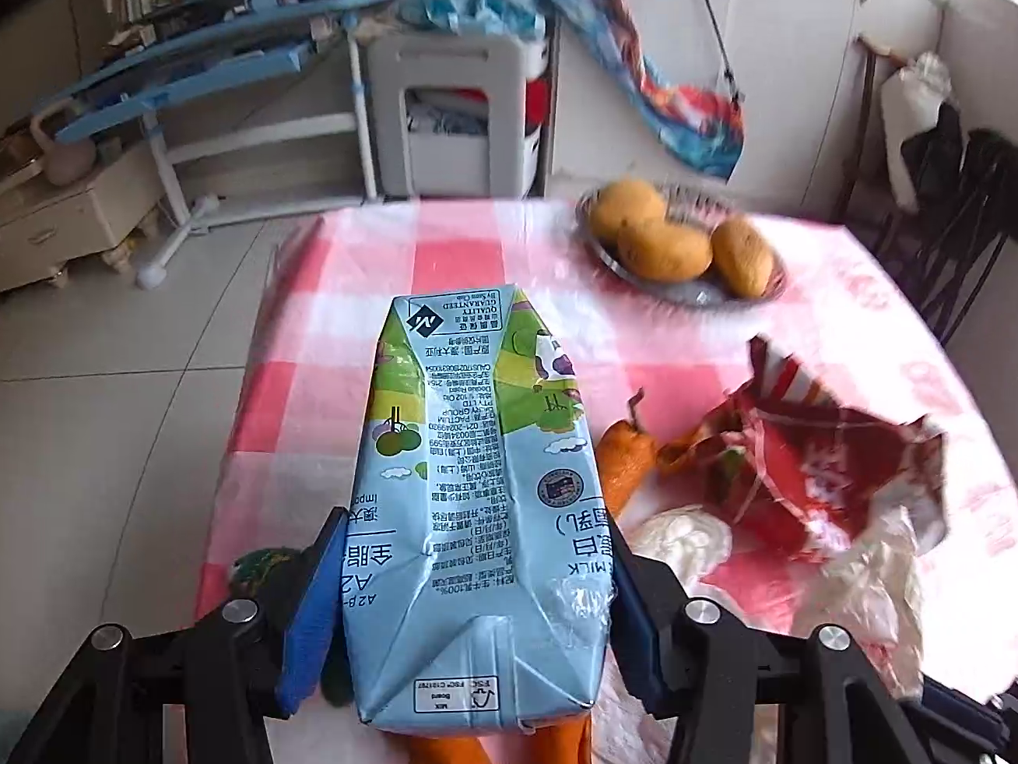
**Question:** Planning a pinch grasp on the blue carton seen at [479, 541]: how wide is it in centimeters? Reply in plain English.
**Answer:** I'd estimate 5.9cm.

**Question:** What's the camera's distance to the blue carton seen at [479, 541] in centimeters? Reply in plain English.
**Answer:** About 10.2cm from the camera.

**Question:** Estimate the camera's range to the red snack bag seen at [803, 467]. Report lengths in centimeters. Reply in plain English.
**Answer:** Around 17.6cm.

